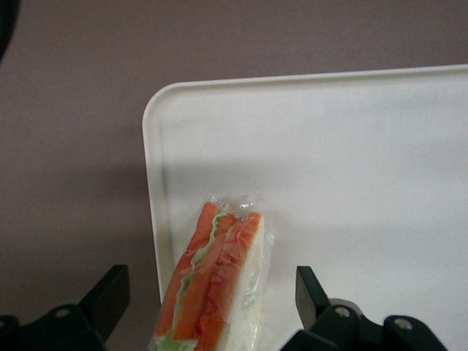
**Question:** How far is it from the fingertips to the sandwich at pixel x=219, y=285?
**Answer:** 0.9 cm

